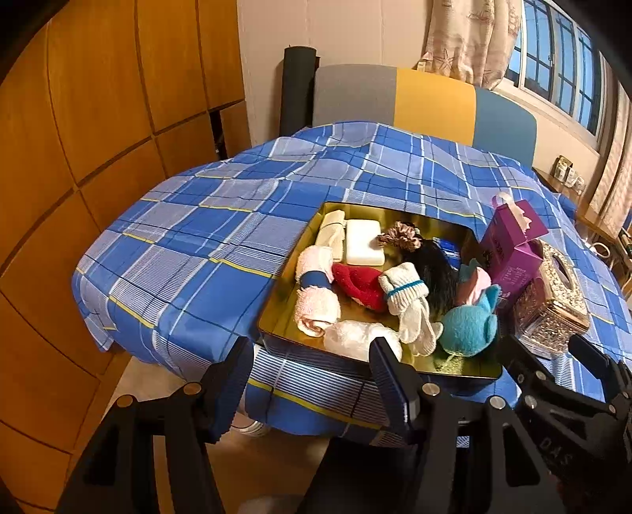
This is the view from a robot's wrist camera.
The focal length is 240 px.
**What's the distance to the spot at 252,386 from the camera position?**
Roughly 270 mm

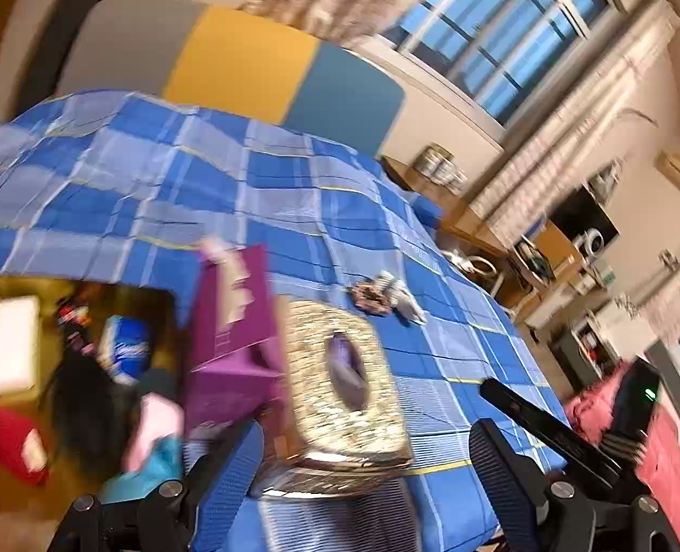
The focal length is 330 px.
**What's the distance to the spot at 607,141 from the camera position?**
Roughly 1383 mm

